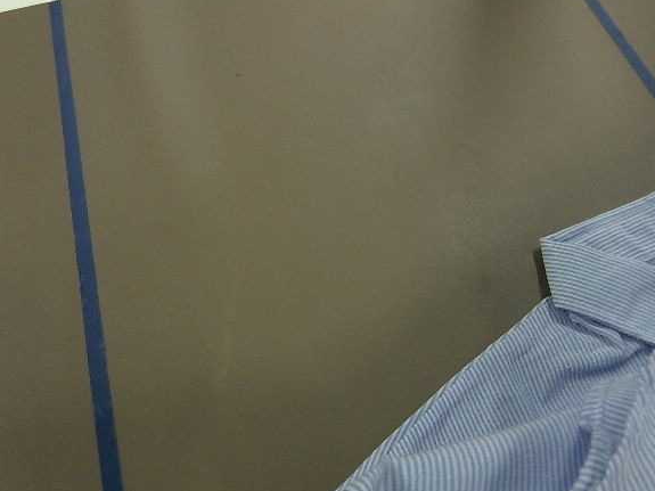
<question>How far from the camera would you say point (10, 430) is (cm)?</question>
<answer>27.7</answer>
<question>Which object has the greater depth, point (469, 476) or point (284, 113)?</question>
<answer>point (284, 113)</answer>
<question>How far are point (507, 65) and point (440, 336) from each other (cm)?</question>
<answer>20.8</answer>
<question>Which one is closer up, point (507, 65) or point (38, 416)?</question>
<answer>point (38, 416)</answer>
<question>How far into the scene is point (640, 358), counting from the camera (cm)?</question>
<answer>28.9</answer>
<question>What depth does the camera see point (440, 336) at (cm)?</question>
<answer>29.6</answer>
